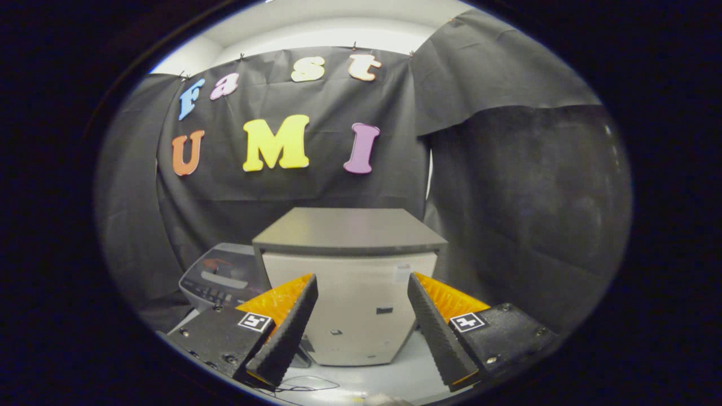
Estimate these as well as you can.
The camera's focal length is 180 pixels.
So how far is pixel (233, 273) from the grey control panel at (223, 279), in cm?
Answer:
7.9 cm
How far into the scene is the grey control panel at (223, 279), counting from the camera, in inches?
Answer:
20.3 in
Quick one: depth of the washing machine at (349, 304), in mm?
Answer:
310 mm
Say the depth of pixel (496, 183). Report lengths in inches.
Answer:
21.2 in
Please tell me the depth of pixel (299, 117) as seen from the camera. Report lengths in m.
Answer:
0.731 m
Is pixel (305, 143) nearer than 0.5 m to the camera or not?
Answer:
Nope
